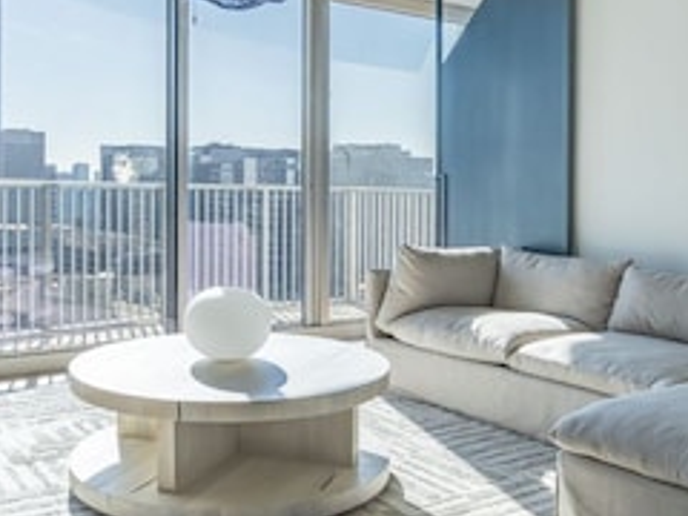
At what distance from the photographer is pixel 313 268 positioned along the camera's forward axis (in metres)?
5.89

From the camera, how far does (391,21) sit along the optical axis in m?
6.18

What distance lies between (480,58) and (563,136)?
0.81 metres

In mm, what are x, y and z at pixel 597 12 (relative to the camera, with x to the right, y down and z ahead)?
(1368, -1330, 4646)

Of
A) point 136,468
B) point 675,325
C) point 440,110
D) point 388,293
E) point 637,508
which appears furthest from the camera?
point 440,110

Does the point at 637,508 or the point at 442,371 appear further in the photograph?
the point at 442,371

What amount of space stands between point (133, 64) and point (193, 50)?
1.27ft

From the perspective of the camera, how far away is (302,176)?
5.82m

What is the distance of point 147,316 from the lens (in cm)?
529

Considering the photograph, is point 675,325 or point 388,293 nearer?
point 675,325

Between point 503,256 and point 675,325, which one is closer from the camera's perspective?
point 675,325

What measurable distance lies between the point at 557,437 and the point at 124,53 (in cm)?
348

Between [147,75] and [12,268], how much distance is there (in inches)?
52.9

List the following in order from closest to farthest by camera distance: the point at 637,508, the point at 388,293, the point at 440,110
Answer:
the point at 637,508 → the point at 388,293 → the point at 440,110

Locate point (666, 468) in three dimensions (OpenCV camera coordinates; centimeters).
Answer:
(86, 56, 236)

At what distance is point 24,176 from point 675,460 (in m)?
3.68

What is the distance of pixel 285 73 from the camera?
570 cm

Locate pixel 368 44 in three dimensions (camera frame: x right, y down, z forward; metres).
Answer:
(0.17, -1.52, 6.08)

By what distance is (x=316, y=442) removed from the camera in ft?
9.99

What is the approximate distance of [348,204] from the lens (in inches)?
249

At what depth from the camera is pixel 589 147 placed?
15.6 ft

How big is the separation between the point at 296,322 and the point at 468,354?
216 centimetres

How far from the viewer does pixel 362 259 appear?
658cm
